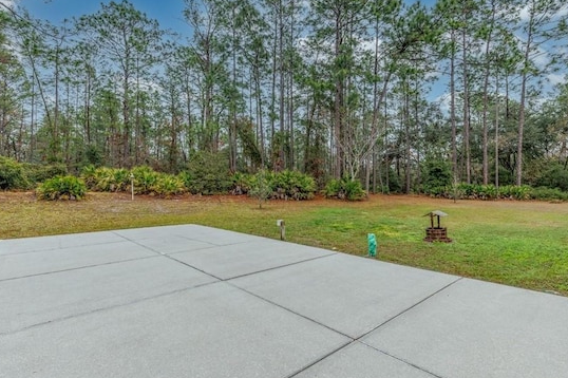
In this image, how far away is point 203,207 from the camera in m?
10.4

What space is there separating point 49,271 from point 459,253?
17.3ft

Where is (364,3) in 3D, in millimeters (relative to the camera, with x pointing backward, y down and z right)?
(-13589, -9122, 4002)

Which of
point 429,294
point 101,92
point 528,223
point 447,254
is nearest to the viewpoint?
point 429,294

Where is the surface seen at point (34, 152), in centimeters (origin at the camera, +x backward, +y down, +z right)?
(-2400, -290, -1953)

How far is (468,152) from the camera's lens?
55.7ft

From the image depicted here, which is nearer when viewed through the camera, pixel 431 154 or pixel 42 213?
pixel 42 213

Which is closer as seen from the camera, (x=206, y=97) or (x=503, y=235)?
(x=503, y=235)

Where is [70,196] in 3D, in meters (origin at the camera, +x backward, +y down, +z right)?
(-9.88, 0.24, -6.92)

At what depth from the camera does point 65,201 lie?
9.69 m

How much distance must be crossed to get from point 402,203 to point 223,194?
8.41m

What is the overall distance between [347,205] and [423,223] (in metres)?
4.82

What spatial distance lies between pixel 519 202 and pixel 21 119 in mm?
33613

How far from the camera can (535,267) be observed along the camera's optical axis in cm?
330

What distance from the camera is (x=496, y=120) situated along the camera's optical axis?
17.3 metres

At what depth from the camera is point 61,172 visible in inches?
573

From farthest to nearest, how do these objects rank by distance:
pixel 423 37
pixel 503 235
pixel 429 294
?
pixel 423 37
pixel 503 235
pixel 429 294

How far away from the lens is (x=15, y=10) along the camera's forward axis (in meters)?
8.57

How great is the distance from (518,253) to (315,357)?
13.1 ft

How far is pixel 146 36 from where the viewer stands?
17411 millimetres

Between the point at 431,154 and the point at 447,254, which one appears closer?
the point at 447,254

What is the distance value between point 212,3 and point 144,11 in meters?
4.07

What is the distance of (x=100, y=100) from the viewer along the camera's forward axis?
20.7 m
